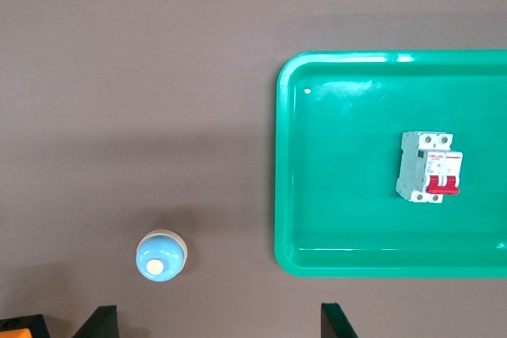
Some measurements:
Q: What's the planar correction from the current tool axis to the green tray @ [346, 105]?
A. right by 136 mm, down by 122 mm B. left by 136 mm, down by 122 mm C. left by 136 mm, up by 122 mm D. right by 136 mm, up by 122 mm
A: D
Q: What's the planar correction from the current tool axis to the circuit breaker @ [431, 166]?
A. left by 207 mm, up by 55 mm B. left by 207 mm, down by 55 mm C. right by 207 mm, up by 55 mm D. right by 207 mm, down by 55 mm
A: C
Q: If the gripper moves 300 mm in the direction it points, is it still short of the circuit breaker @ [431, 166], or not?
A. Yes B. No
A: B
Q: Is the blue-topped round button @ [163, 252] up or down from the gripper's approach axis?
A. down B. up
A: A
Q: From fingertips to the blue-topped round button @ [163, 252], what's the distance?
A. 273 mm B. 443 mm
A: A
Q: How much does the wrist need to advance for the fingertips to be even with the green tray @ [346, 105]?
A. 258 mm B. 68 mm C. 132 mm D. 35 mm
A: A
